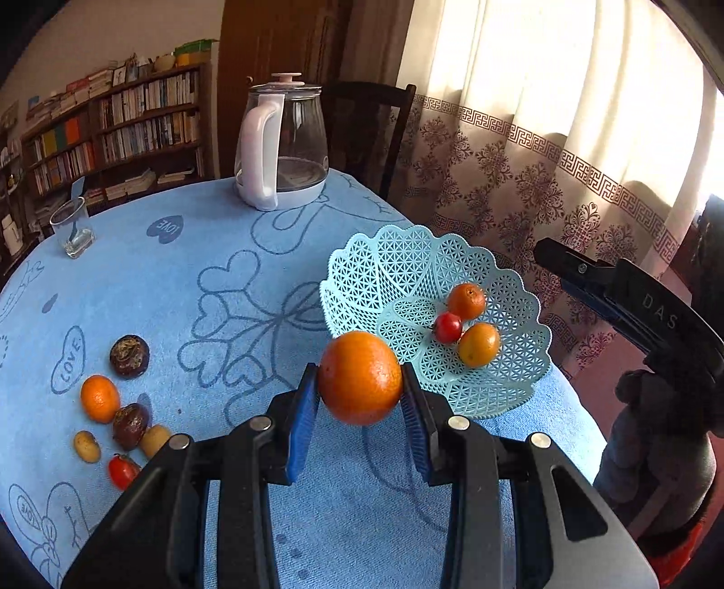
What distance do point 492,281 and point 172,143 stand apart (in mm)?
1914

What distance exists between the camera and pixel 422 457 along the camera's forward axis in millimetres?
70

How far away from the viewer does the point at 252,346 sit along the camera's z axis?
0.227 meters

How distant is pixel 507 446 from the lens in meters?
0.067

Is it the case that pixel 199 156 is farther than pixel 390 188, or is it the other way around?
pixel 199 156

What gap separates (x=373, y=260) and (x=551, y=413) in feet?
0.794

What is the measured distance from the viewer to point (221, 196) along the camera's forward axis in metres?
0.404

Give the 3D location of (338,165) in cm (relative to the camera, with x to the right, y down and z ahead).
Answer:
(-10.4, -66.5, 128.3)

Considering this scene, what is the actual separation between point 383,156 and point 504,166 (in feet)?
2.234

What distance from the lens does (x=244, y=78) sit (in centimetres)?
127.1

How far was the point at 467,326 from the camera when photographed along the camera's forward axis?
27.6cm

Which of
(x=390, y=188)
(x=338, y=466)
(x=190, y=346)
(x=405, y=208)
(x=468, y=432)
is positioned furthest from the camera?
(x=390, y=188)

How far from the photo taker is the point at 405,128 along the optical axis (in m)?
1.030

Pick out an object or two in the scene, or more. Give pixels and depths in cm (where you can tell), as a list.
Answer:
- tangerine (467, 301): 26.0 cm
- cherry tomato (447, 326): 24.8 cm
- mandarin (99, 398)
- glass kettle (283, 145)
- pale blue lattice basket (388, 267): 29.8 cm
- drinking glass (73, 226)

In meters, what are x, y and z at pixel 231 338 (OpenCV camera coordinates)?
(-0.115, 0.036, 0.229)

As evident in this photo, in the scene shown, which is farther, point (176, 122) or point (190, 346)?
point (176, 122)

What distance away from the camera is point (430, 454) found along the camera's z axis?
2.61 inches

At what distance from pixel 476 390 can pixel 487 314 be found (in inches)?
3.88
